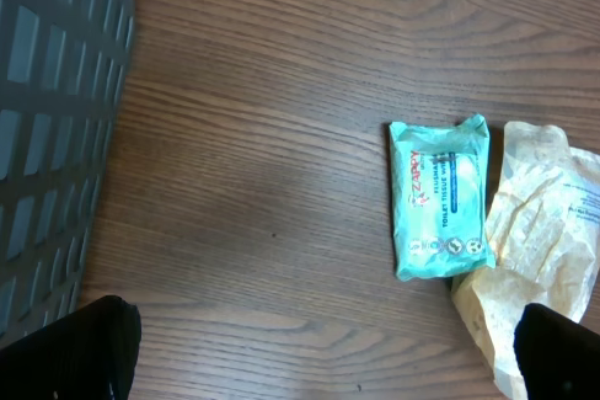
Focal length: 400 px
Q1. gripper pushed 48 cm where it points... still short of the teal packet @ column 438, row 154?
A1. no

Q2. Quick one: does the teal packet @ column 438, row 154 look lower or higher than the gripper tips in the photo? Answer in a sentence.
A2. In the photo, the teal packet @ column 438, row 154 appears higher than the gripper tips.

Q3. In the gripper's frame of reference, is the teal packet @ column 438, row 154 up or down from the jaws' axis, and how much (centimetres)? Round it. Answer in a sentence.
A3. It's 4 cm down.

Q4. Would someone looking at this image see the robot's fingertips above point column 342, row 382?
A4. Yes.

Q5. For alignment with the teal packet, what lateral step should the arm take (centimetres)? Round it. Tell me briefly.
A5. 9 cm right, roughly.

